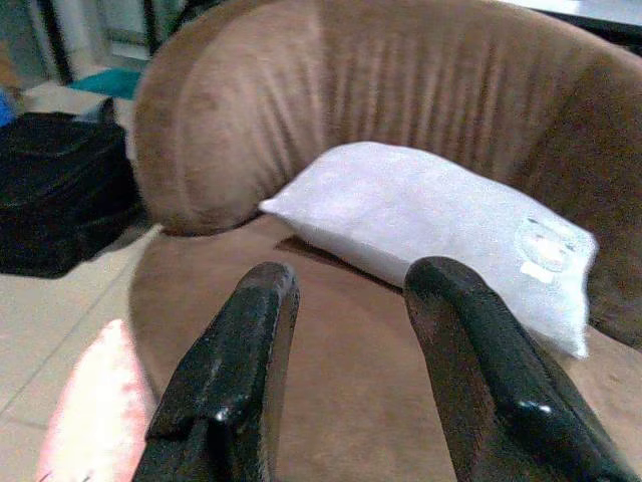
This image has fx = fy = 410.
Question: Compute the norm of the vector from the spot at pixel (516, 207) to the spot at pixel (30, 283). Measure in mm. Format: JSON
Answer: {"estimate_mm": 1076}

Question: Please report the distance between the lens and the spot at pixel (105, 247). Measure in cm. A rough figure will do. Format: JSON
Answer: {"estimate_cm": 112}

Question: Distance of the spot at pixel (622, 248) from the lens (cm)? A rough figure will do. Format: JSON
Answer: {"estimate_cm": 57}

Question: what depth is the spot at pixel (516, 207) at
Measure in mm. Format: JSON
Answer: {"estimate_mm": 531}

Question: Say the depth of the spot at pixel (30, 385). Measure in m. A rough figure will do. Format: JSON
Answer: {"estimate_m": 0.82}

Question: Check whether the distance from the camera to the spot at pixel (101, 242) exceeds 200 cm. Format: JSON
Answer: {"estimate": false}

